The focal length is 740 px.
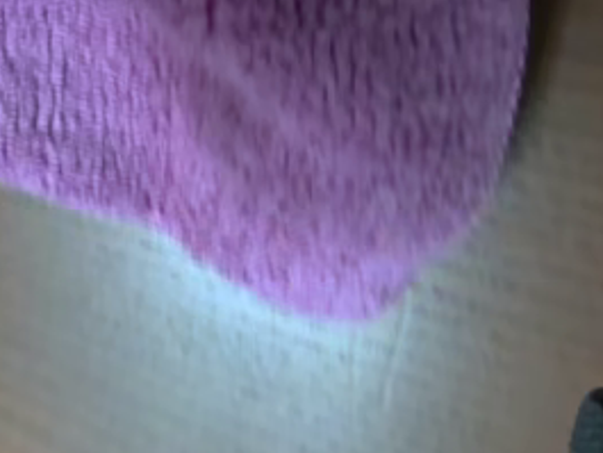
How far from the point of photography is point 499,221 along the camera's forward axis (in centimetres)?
12.7

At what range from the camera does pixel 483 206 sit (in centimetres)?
12.7

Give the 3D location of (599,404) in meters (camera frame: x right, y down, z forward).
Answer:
(0.035, 0.021, 0.093)

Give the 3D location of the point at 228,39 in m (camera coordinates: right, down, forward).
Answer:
(-0.011, -0.028, 0.107)

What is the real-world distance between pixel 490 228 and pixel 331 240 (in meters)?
0.027

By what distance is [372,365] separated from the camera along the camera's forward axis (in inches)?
5.90

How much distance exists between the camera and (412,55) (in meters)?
0.105

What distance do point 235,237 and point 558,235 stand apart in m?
0.053

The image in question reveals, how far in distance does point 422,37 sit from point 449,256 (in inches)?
1.74

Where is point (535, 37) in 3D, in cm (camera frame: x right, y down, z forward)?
(3.4, -2.8, 11.2)

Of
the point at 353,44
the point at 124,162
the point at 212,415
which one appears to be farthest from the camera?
the point at 212,415

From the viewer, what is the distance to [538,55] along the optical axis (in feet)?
0.370

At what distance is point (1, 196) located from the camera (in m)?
0.160

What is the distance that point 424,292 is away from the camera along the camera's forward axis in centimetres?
13.8

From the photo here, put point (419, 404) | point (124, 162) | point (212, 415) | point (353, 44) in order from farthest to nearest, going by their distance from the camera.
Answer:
point (212, 415) > point (419, 404) > point (124, 162) > point (353, 44)

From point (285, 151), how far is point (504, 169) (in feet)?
0.117

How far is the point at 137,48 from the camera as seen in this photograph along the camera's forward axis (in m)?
0.115

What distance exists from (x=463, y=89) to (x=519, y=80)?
0.044 ft

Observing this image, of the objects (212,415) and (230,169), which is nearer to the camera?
(230,169)

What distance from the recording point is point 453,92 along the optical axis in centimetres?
10.7

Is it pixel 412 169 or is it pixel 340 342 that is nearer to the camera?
pixel 412 169
